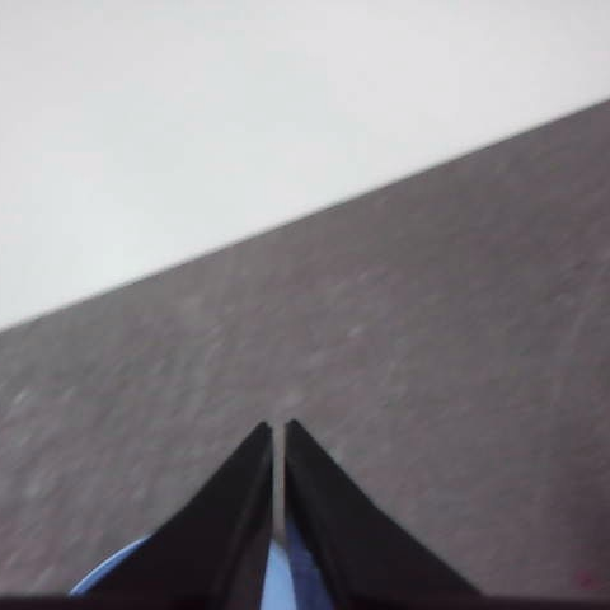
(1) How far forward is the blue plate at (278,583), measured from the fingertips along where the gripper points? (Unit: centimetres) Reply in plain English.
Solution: The forward distance from the fingertips along the approach axis to the blue plate at (278,583) is 15 cm.
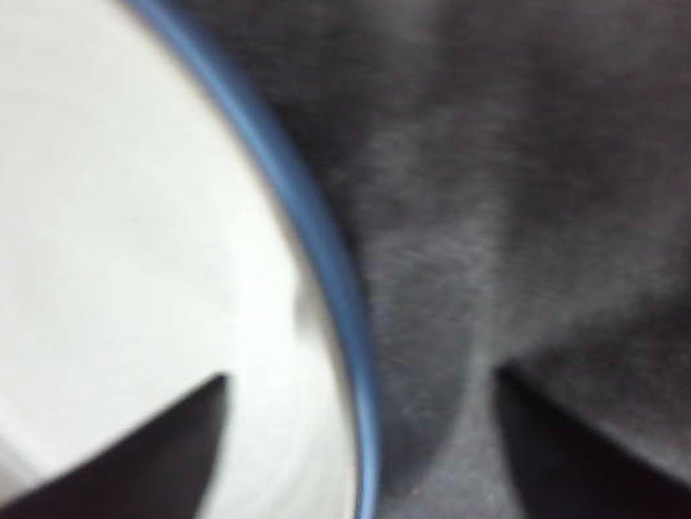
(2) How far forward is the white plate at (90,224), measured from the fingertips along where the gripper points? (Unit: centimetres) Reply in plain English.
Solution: The forward distance from the fingertips along the approach axis to the white plate at (90,224) is 4 cm.
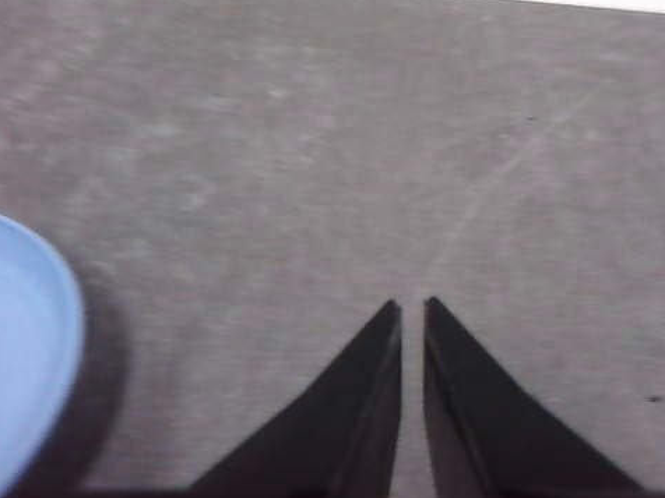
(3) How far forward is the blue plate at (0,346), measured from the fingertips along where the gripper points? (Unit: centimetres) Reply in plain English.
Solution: The forward distance from the fingertips along the approach axis to the blue plate at (0,346) is 10 cm.
